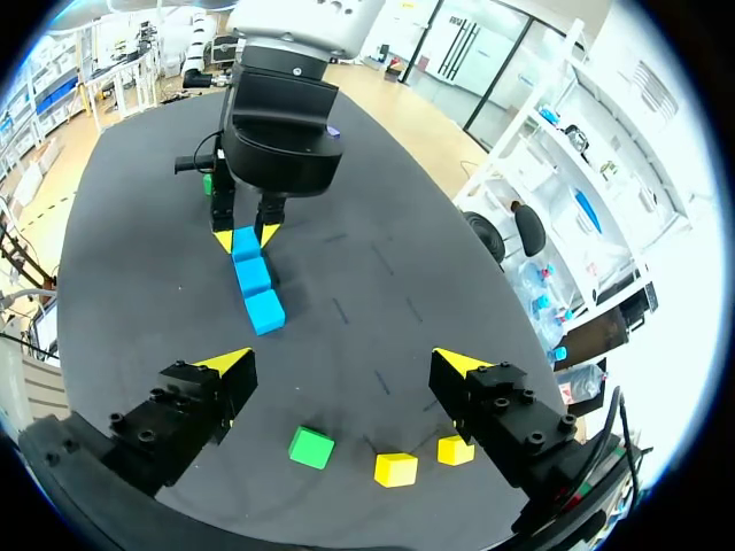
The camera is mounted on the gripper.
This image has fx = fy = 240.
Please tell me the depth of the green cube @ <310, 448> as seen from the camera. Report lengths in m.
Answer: 0.157 m
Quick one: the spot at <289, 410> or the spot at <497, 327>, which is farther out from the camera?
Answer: The spot at <497, 327>
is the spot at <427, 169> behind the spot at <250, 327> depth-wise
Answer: Yep
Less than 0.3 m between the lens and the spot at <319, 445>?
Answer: Yep
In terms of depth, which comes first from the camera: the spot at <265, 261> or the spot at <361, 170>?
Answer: The spot at <265, 261>
